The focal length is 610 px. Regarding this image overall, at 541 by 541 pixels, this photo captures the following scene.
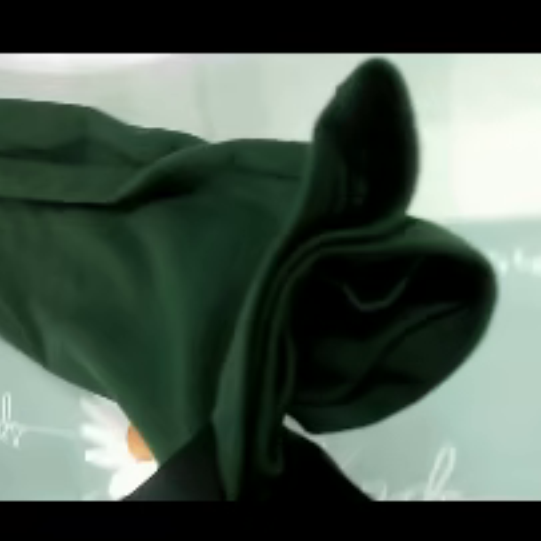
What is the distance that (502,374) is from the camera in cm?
26.7

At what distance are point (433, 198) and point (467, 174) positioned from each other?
0.02 m

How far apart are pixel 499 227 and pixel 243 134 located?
0.398 ft

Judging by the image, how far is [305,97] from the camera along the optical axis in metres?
0.27

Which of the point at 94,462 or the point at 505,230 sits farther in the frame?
the point at 94,462

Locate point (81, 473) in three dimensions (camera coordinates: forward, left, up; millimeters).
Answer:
(431, 138, -148)

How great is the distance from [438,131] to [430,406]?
0.408 feet

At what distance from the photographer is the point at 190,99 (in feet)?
0.98

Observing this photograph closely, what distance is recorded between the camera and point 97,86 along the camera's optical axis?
324 mm

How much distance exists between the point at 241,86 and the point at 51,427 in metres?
0.29

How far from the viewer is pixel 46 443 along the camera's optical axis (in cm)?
44.1

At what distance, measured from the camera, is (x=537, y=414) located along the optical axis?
10.40 inches

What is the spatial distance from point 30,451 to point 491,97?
0.40m

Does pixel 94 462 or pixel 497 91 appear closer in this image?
pixel 497 91

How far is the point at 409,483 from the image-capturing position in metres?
0.30

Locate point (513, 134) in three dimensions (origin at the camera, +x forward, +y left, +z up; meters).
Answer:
(0.237, -0.090, 0.050)

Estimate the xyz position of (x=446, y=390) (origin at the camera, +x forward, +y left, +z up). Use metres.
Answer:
(0.281, -0.080, -0.055)

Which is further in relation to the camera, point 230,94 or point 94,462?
point 94,462

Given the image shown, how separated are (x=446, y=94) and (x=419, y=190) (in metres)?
0.04

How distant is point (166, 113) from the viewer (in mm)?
308

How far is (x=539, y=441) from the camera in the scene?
0.875 ft
